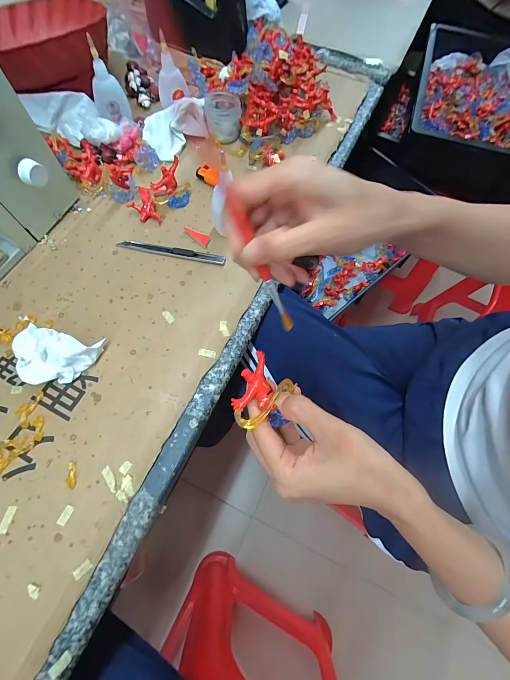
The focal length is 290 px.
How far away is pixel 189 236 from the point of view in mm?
386

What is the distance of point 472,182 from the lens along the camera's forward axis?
25.61 inches

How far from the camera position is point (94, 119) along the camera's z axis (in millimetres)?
398

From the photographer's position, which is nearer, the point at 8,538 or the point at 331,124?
the point at 8,538

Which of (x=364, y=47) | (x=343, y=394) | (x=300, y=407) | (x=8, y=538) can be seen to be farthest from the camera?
(x=364, y=47)

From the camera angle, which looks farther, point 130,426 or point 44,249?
point 44,249

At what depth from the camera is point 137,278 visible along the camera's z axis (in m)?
0.361

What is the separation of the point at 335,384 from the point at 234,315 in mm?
153

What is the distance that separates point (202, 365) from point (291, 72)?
45.3 cm

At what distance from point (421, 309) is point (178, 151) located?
110.0cm

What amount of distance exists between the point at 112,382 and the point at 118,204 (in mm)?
252

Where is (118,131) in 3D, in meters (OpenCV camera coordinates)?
(-0.191, -0.292, 0.411)

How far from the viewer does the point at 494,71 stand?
794 mm

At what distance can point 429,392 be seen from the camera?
38.2 cm

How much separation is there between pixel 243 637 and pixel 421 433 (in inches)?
31.73

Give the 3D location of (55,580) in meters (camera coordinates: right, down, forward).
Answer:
(-0.167, 0.201, 0.246)

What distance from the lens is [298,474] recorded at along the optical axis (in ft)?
0.650

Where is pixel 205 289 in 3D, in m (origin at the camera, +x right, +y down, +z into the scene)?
(-0.060, -0.061, 0.356)

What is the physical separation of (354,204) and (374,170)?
2.208 feet

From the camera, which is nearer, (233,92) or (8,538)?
(8,538)

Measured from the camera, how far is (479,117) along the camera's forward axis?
644mm

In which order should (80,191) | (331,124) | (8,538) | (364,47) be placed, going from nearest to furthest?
(8,538)
(80,191)
(331,124)
(364,47)

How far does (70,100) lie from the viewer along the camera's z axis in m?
0.426
